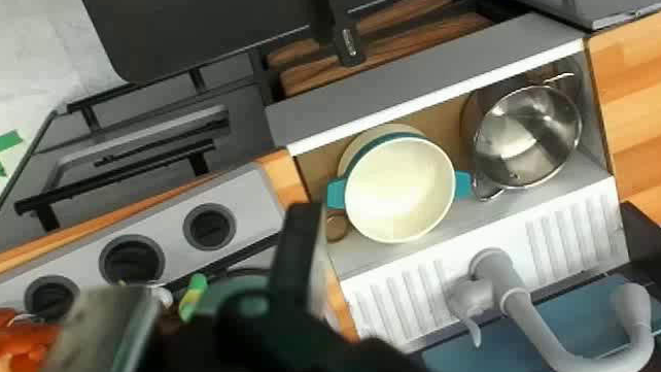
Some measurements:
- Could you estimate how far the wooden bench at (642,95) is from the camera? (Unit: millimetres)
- 812 millimetres
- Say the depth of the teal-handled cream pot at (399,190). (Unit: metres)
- 0.849 metres
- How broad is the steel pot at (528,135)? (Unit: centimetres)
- 13.5 centimetres
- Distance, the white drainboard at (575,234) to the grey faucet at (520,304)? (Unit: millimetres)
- 116 millimetres
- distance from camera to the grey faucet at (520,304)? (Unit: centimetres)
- 77.7 centimetres
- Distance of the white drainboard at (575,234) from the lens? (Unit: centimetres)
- 84.3 centimetres
